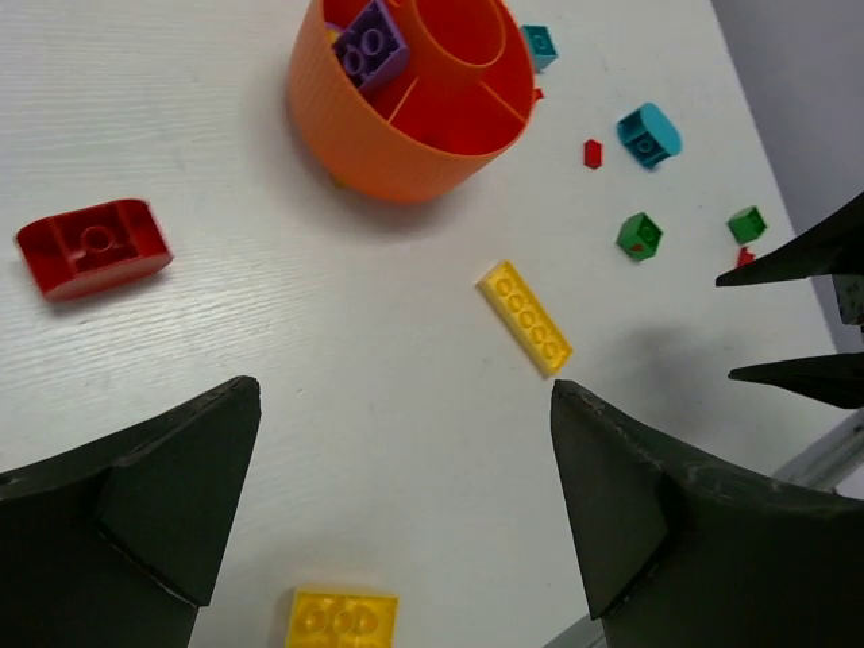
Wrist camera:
> If the purple brick seen at (x=371, y=45) had been mistakenly moved to exactly where the red brick seen at (x=95, y=246) is, which way would it need to go back in the image, right or left?
1: right
2: left
1
> Between the red brick seen at (x=95, y=246) and the image centre, which has the larger pixel x-coordinate, the centre or the object?
1: the centre
2: the object
1
